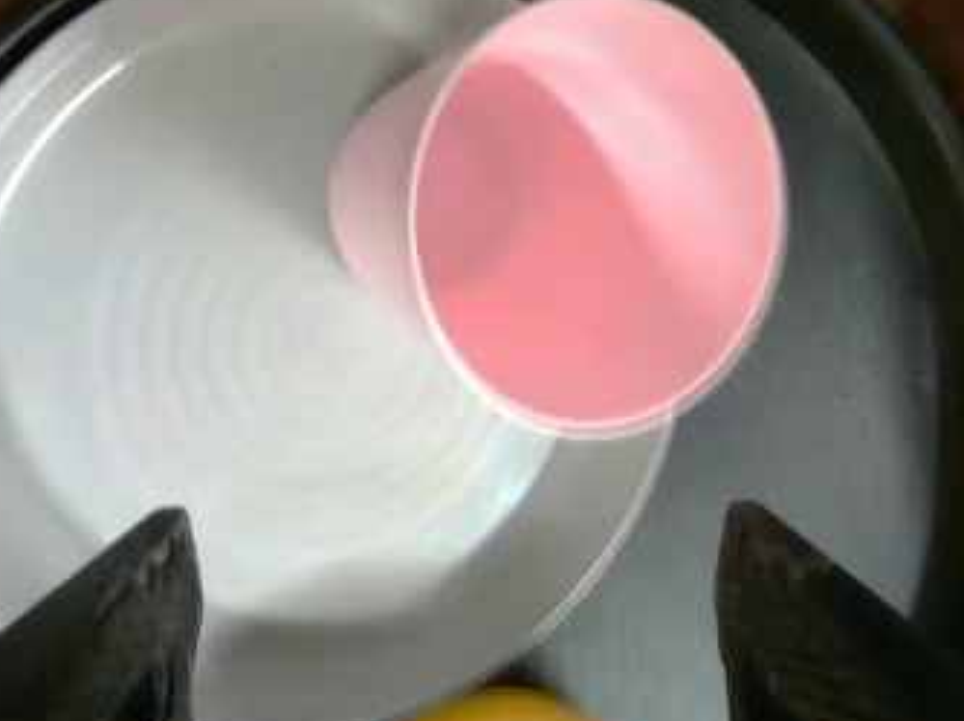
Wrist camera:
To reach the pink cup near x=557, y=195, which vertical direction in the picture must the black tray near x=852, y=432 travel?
up
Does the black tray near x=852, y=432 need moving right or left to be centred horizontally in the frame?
left
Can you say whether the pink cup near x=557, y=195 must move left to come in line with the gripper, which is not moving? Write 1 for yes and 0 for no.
1
